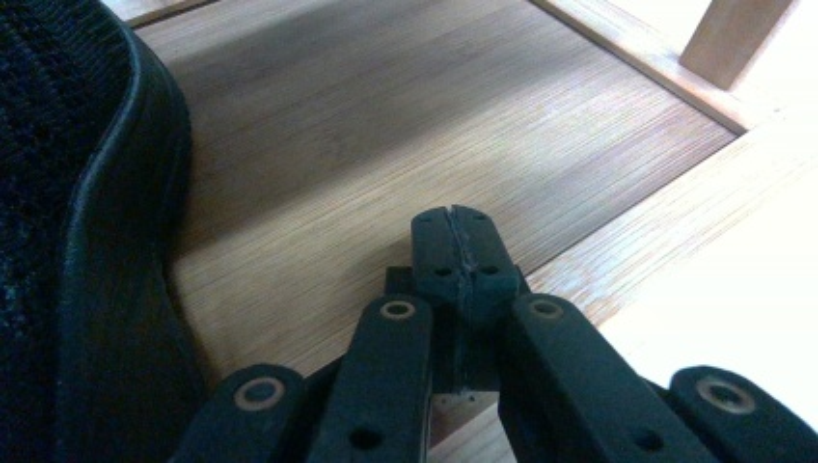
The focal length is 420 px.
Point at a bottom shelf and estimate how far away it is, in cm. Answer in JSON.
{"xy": [386, 124], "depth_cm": 14.8}
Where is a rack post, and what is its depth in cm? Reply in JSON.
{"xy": [734, 37], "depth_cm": 12.9}
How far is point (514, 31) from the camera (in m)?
0.171
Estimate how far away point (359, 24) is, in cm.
18.1
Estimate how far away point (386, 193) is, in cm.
13.2
